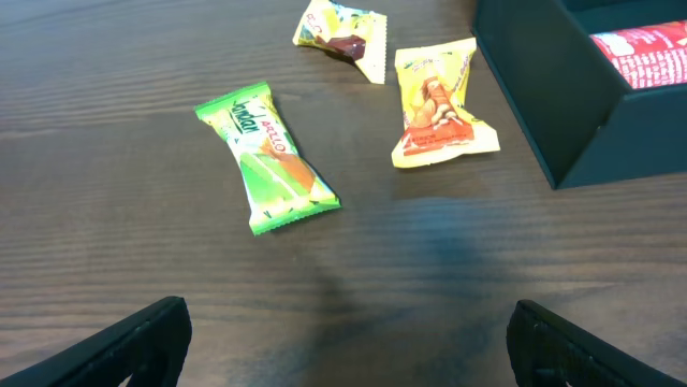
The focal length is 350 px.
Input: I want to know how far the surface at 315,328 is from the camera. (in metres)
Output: 0.191 m
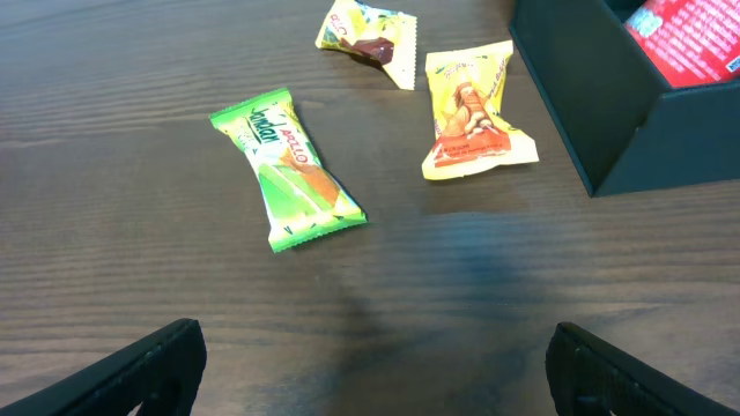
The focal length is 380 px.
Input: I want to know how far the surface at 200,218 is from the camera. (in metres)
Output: 0.248 m
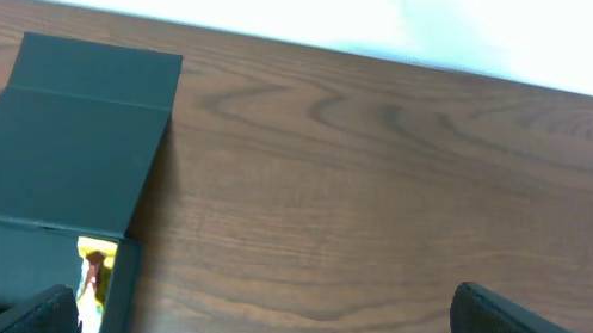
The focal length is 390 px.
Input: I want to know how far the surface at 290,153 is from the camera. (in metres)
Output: 0.476 m
